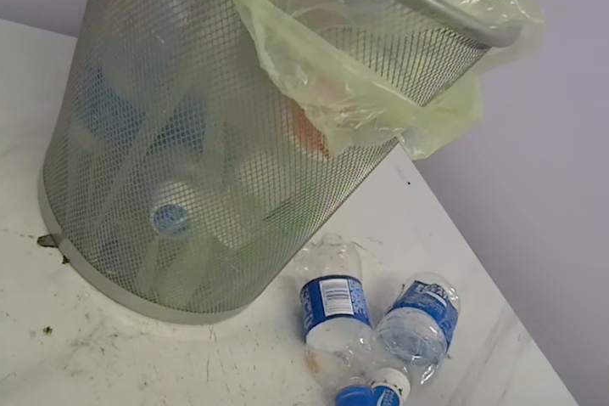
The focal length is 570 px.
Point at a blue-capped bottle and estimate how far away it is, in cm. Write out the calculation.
Pixel: (338, 335)
Edges: (304, 340), (372, 327)
Span in pixels = √((372 - 304)² + (340 - 327)²) = 69 px
True span ≈ 5.8 cm
Distance from the camera = focal length · true span / span in pixels = 570 · 5.8 / 69 = 47.9 cm
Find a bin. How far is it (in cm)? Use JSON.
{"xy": [197, 173], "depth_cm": 35.3}
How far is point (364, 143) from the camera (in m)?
0.320
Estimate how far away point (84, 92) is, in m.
0.379
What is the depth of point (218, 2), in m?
0.289
